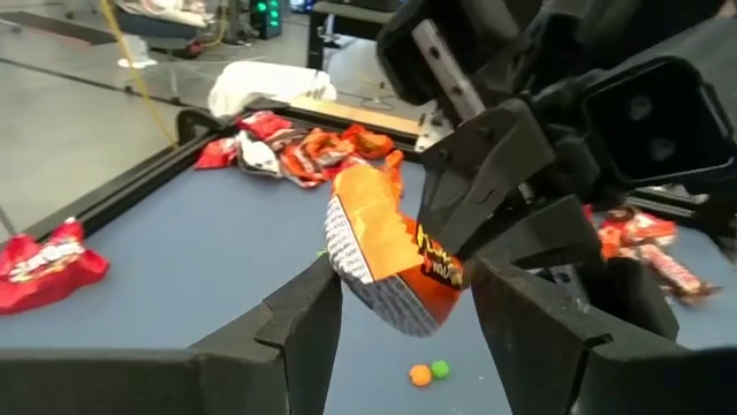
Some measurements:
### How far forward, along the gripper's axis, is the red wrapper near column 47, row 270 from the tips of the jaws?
0.161 m or so.

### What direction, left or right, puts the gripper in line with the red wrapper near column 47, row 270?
Going by the photo, left.

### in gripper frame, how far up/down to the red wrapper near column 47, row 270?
Move 0.089 m down.

